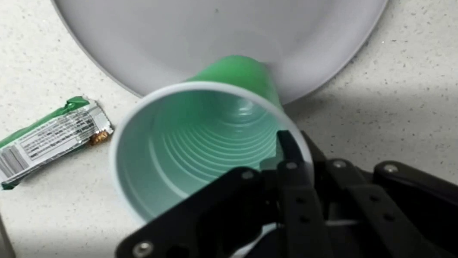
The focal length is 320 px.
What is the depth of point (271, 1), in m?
0.25
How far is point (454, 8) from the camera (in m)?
0.25
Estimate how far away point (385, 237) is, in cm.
7.9
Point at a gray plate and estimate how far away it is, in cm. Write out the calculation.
Location: (156, 19)
Edge pixels: (72, 34), (368, 34)
Span in the image = 368 - 72 = 296 px
Physical span: about 23.6 cm
Depth = focal length * physical span / span in the image = 320 * 23.6 / 296 = 25.5 cm
